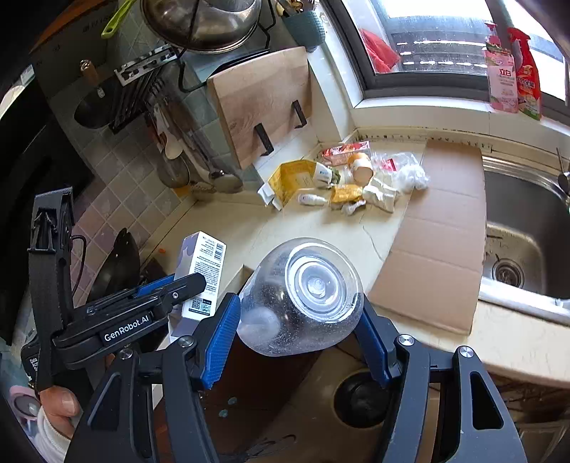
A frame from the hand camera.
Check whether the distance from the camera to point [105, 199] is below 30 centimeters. No.
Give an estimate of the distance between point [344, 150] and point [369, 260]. 38.3 centimeters.
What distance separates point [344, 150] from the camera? 60.9 centimeters.
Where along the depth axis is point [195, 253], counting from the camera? 20.6 centimeters.
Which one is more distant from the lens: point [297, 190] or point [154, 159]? Point [154, 159].
